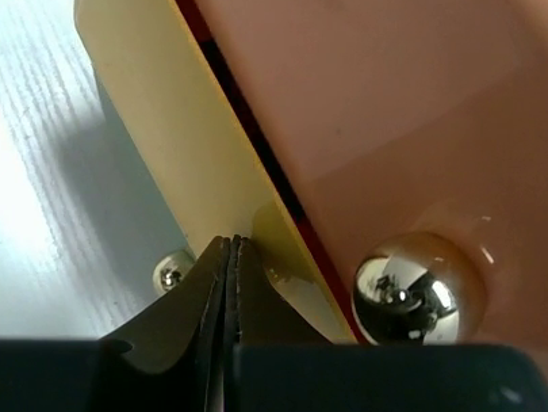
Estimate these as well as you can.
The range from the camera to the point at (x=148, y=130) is 18.2 cm.
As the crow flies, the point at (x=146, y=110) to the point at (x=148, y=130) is 1.0 cm.
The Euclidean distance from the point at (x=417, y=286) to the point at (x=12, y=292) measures 22.4 cm.
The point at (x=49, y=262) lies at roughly 26.1 cm from the camera.
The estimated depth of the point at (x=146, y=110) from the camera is 17.4 cm.
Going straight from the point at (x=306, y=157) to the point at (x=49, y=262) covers 19.1 cm.
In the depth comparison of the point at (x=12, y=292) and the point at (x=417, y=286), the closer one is the point at (x=417, y=286).
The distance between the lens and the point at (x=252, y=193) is 13.7 cm.
